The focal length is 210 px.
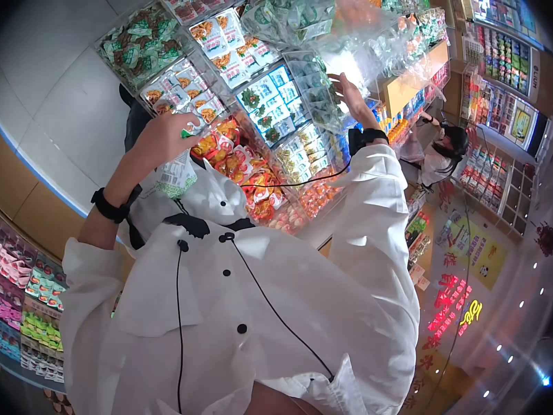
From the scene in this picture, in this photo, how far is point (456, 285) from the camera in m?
2.739

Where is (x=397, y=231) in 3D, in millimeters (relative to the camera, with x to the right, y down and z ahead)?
(191, 38, 294)

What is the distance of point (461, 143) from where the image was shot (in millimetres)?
952

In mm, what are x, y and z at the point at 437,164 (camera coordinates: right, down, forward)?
(1197, -322, 1216)

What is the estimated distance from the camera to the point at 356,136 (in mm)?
455

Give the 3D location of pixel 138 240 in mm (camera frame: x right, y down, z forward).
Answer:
(-250, 61, 322)

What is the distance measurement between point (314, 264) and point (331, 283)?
50 mm

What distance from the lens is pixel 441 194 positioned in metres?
2.334

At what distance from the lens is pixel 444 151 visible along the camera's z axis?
1115mm

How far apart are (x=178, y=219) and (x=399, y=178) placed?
39.9cm

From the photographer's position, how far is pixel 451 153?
1.060 metres

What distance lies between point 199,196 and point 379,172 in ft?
1.123

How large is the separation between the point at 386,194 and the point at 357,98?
0.252 m

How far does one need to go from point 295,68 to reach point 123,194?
571 mm

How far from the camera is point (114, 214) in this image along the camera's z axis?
0.246 meters

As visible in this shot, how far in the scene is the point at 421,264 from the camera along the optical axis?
229.3cm

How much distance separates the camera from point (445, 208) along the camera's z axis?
7.528 ft

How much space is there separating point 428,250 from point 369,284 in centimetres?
285.6
